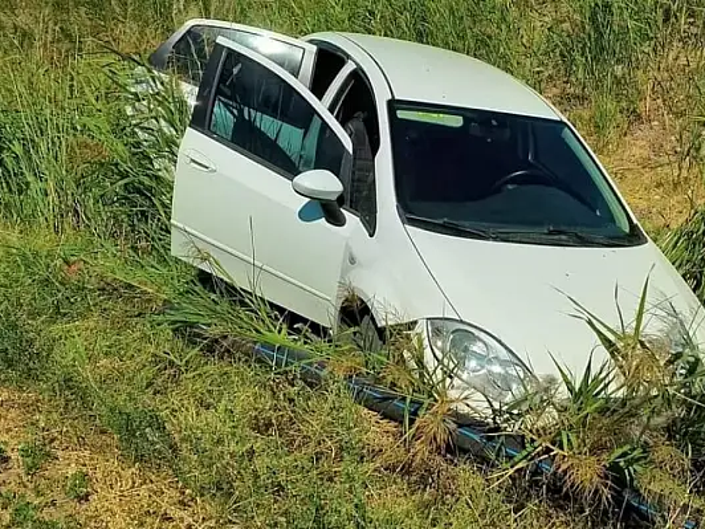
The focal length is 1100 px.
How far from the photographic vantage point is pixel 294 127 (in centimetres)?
583

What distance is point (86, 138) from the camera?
297 inches

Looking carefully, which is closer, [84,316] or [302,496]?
[302,496]

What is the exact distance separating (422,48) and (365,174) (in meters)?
1.60

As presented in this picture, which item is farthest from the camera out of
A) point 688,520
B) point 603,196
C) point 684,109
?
point 684,109

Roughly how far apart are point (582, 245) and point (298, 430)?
1.62 metres

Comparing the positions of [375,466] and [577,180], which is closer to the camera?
[375,466]

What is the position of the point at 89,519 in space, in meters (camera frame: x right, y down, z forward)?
(-1.02, 0.98, 4.25)

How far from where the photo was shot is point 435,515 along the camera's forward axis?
13.7ft

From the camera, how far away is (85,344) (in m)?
5.54

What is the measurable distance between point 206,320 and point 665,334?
2.20 meters

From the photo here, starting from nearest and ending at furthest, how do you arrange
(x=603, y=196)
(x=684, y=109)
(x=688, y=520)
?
1. (x=688, y=520)
2. (x=603, y=196)
3. (x=684, y=109)

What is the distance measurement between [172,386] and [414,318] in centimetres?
130

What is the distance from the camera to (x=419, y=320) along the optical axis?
15.1 feet

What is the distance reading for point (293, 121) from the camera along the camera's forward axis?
5.85 meters

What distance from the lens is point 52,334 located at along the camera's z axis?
560 cm

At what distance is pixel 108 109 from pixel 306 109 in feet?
7.66

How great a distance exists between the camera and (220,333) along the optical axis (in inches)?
210

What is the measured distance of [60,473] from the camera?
4.55 metres

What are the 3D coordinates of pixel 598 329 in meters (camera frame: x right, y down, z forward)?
(0.98, 0.26, 4.38)

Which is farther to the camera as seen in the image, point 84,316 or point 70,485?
point 84,316

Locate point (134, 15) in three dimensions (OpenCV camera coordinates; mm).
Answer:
(-2470, -2823, 12486)

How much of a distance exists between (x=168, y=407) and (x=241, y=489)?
32.9 inches
